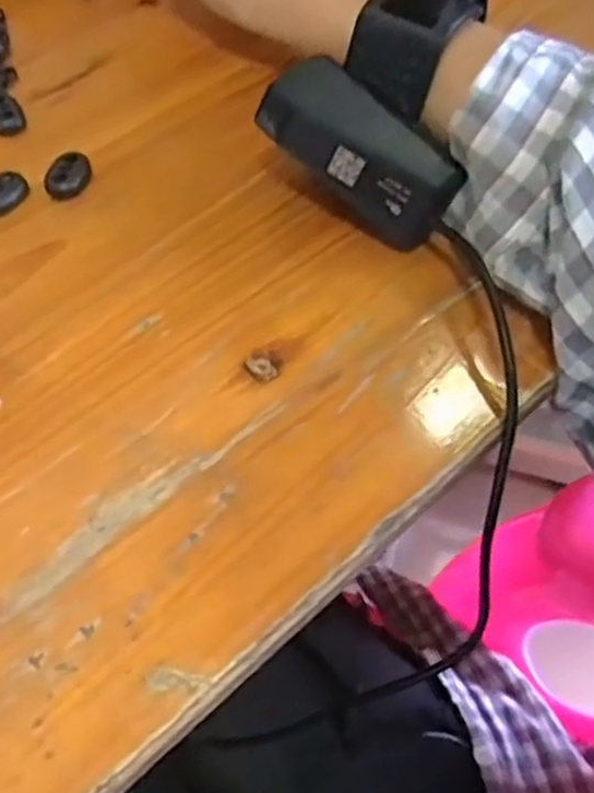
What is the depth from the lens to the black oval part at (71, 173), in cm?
30.6
